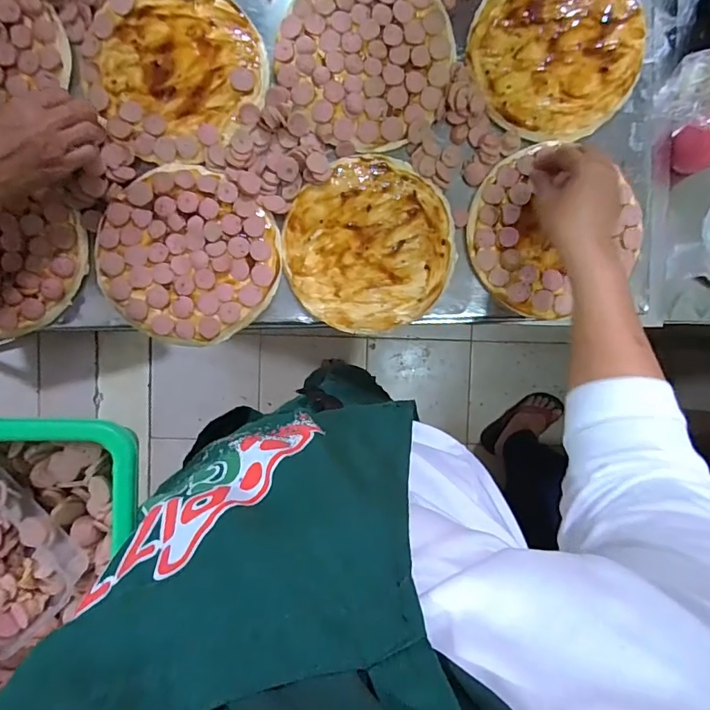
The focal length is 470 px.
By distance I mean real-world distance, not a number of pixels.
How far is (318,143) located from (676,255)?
1.683ft

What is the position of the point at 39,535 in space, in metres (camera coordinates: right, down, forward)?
(-0.267, 0.153, 0.400)

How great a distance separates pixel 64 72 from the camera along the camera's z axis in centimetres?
53.4

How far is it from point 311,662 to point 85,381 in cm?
141.4

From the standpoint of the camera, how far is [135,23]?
534 millimetres

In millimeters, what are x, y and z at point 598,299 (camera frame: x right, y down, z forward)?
(221, -51, 427)

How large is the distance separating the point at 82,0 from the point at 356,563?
671 millimetres

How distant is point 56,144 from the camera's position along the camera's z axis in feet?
1.496

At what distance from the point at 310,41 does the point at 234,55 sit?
0.087 meters

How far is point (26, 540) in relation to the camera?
400mm

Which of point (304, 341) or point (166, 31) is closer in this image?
point (166, 31)

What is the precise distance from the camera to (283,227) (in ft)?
1.822

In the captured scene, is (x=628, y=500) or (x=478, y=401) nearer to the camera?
(x=628, y=500)

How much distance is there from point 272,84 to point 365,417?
0.420 m

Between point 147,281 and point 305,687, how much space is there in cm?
46.2

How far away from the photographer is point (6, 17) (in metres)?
0.512

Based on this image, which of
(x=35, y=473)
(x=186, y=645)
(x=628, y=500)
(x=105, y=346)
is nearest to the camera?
(x=186, y=645)

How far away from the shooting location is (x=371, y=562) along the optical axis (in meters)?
0.207

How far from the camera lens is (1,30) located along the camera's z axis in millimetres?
515

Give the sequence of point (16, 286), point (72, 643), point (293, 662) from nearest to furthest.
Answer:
point (293, 662) → point (72, 643) → point (16, 286)

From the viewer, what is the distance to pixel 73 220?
0.531 meters

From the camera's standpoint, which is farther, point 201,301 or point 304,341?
point 304,341

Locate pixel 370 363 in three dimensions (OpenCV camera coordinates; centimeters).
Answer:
(4.6, 2.6, 139.1)
